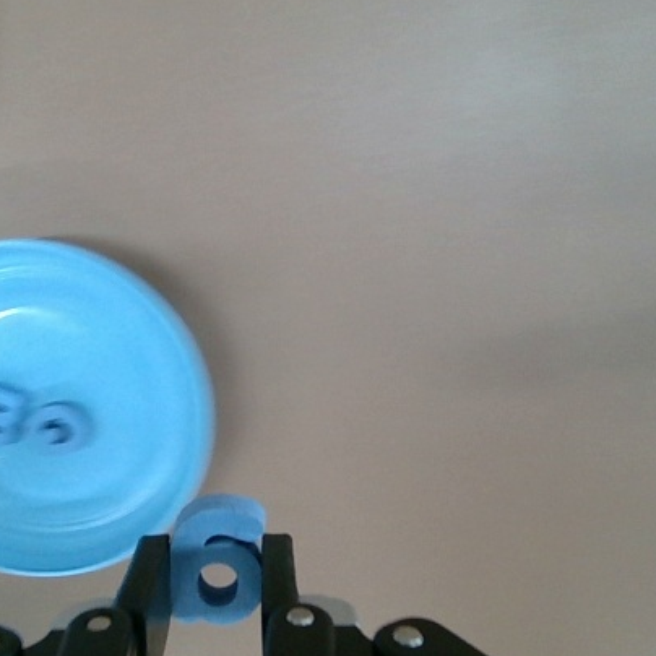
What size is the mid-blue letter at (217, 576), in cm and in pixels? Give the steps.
Actual size ≈ 3.1 cm
Edge pixels: (217, 496), (217, 624)
Apparent size = 624 − 496 = 128 px
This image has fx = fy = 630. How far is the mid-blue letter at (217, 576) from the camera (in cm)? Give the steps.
Depth = focal length × actual size ÷ apparent size = 630 × 3.1 ÷ 128 = 15.3 cm
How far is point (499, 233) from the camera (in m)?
0.351
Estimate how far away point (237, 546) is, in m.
0.147
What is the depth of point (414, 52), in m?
0.328
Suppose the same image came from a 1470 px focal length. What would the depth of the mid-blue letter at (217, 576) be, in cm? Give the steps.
Depth = focal length × actual size ÷ apparent size = 1470 × 3.1 ÷ 128 = 35.6 cm
